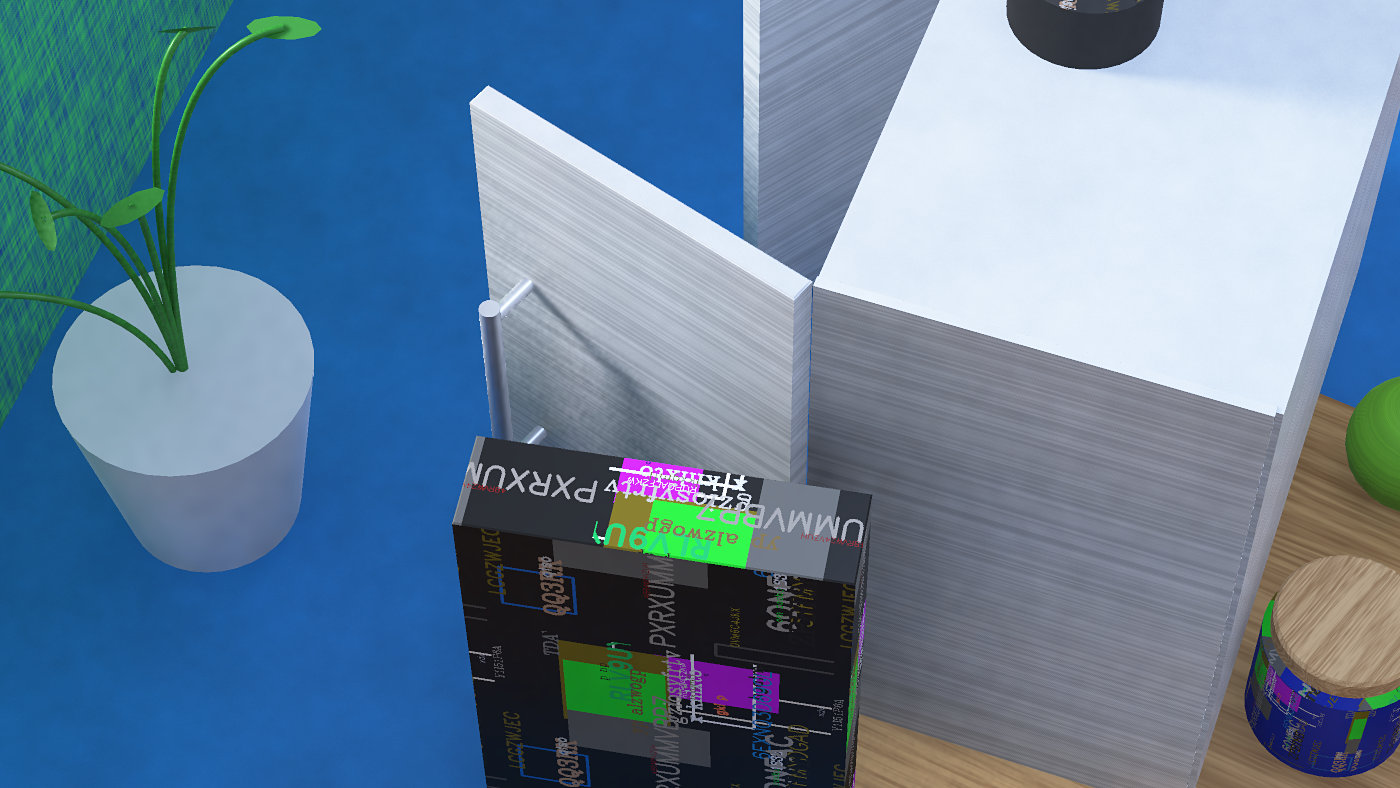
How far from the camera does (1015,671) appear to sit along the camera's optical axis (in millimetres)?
1663

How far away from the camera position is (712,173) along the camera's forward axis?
198.6 cm

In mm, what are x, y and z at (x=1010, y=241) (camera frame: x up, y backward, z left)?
(71, -1477, -144)

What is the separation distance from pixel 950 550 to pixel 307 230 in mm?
550

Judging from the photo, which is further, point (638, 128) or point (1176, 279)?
point (638, 128)

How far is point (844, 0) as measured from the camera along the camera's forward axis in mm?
1734

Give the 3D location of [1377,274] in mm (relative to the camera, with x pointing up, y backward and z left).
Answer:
(73, -1934, -413)

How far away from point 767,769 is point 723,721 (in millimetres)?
48

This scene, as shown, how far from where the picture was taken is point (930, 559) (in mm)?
1608

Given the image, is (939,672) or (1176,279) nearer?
(1176,279)

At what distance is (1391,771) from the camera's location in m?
1.732

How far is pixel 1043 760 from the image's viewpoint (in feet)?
5.658

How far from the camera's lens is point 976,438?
1511 millimetres

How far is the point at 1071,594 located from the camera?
158.7 centimetres

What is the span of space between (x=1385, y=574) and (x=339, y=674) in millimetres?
576

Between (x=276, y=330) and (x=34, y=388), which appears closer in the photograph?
(x=276, y=330)

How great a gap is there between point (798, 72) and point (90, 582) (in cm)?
49.7
